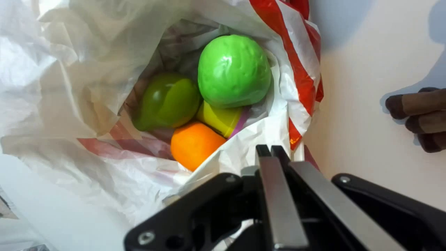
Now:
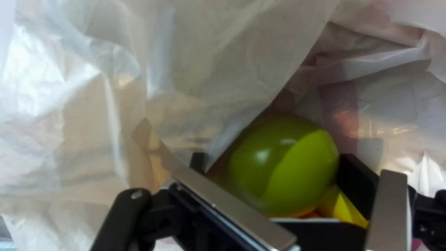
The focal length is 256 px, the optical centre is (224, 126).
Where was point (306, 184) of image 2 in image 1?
[180, 104]
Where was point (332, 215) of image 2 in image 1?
[204, 119]
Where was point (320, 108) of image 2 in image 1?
[192, 65]
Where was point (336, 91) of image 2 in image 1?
[197, 54]
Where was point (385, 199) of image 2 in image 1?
on the gripper
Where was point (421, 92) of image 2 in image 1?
hidden
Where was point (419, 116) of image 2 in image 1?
hidden
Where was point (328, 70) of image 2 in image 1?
[187, 44]
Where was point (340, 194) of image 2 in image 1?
[203, 108]
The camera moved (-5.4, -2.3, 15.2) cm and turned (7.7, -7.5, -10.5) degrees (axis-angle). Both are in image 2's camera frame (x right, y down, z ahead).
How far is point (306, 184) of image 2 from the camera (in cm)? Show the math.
In image 1: (180, 104)
Lens distortion: small
Without the rotation = (180, 104) rotated by (-7.7, 7.5, 10.5) degrees = (215, 134)
Parallax in x = 215 - 306 = -91 px
Pixels from centre = 215 - 224 = -9 px
Depth = (focal length * move right - pixels from centre * move ahead) / parallax = (256 * (-5.4) - (-9) * 15.2) / (-91) = (-1382.4 - (-136.8)) / (-91) = -1245.6 / (-91) = 13.7 cm
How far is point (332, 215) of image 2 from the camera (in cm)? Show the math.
In image 1: (204, 119)
Lens distortion: small
Without the rotation = (204, 119) rotated by (-7.7, 7.5, 10.5) degrees = (236, 153)
Parallax in x = 236 - 332 = -96 px
Pixels from centre = 236 - 224 = 12 px
Depth = (focal length * move right - pixels from centre * move ahead) / parallax = (256 * (-5.4) - 12 * 15.2) / (-96) = (-1382.4 - 182.4) / (-96) = -1564.8 / (-96) = 16.3 cm
